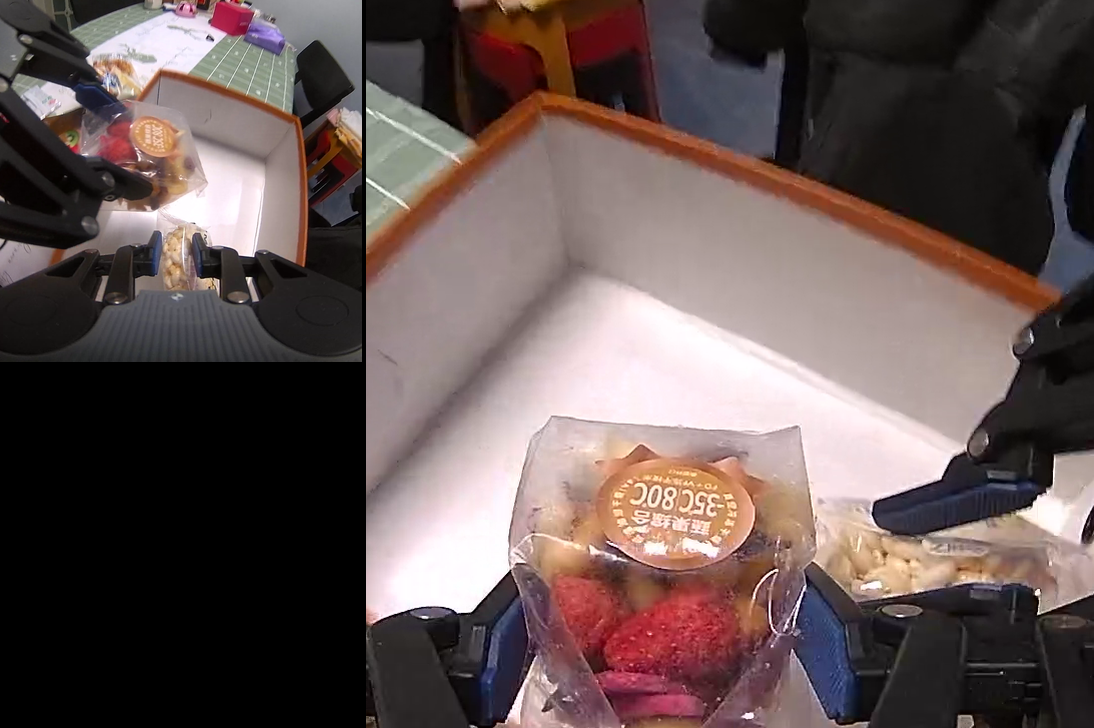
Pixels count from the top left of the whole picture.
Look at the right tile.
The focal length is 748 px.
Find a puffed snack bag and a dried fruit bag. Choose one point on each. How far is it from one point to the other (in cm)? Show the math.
Puffed snack bag: at (930, 561), depth ~ 18.5 cm
Dried fruit bag: at (665, 586), depth ~ 12.9 cm
Offset across the image ~ 7.0 cm
Depth offset = 18.5 - 12.9 = 5.6 cm
Total distance = sqrt(offset across the image**2 + depth offset**2) = sqrt(7.0**2 + 5.6**2) = 9.0 cm
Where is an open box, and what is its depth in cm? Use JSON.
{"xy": [431, 337], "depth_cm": 31.4}
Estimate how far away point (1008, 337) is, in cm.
25.6
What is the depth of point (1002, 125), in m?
0.561
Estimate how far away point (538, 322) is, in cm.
37.5
